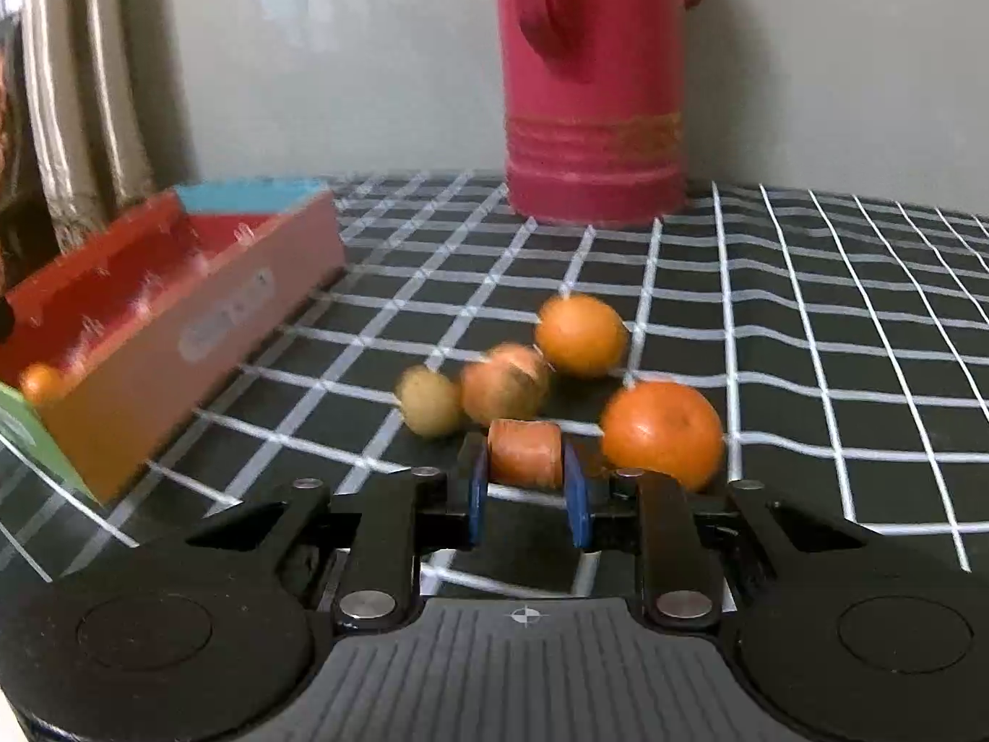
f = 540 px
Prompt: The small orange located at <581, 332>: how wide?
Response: About 4 cm across.

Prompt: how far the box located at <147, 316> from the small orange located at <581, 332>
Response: Estimated: 19 cm.

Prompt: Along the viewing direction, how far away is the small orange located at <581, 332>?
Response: It's about 22 cm away.

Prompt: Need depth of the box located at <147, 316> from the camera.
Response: It's about 20 cm away.

